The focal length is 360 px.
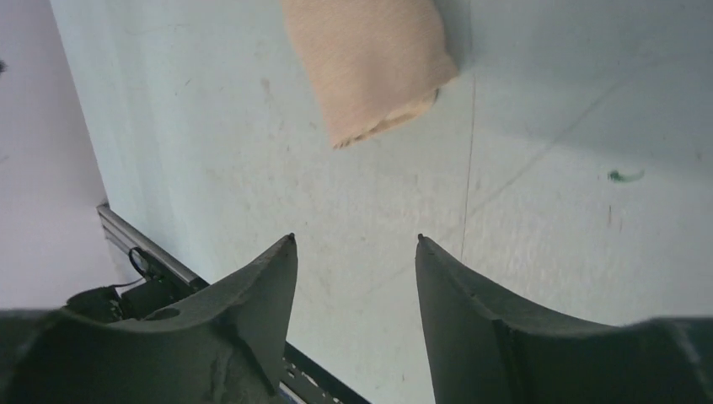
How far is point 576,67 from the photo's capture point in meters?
0.15

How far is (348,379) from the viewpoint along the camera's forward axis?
341mm

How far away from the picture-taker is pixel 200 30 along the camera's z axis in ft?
1.04

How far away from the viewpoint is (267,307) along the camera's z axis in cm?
10.0

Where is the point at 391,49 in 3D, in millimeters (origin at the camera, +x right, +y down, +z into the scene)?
(17, -75, 178)

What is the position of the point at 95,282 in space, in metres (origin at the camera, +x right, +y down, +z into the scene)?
(-0.562, 0.173, 0.780)

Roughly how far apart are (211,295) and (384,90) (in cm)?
13.5

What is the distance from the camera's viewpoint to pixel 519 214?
18.7 centimetres

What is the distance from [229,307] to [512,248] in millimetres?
162

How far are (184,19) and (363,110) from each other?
9.39 inches

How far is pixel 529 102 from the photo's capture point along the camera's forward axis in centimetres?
16.8

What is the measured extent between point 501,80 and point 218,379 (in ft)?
0.55

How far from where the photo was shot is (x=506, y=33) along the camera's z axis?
0.17 m

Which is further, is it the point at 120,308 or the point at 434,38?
the point at 120,308

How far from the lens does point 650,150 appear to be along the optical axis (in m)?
0.14

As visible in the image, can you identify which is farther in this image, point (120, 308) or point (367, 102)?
point (120, 308)

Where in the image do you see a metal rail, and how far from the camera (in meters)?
(152, 249), 0.586 meters
